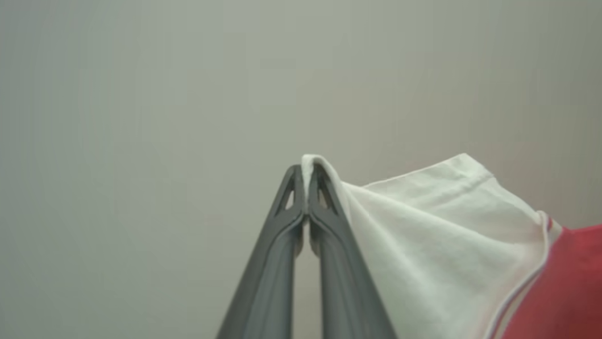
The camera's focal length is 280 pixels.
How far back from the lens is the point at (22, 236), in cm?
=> 29 cm
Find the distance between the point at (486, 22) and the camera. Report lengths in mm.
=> 275 mm
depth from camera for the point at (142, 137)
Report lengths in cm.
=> 28 cm
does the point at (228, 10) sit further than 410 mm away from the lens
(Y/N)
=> N
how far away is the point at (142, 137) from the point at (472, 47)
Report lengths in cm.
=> 35 cm
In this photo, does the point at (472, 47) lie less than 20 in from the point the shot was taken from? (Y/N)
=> Y
